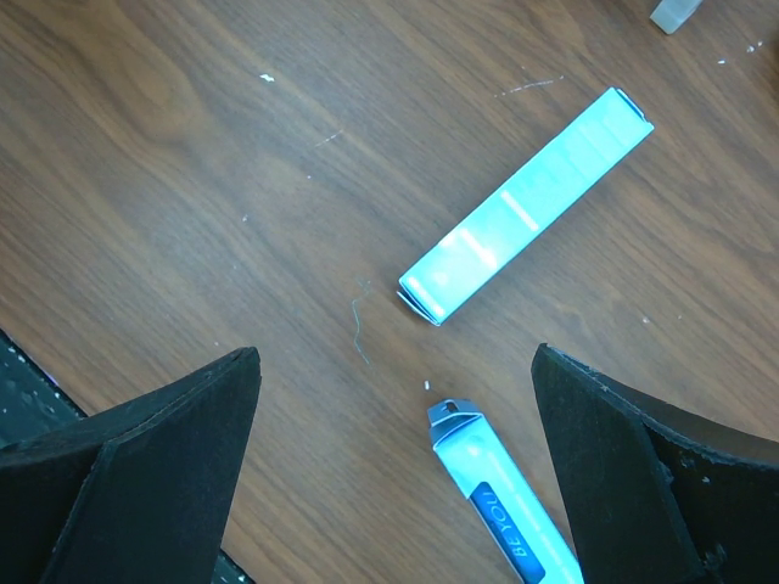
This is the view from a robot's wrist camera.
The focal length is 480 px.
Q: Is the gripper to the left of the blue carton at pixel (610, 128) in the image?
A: Yes
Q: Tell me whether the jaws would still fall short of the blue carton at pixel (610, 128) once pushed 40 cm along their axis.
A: No
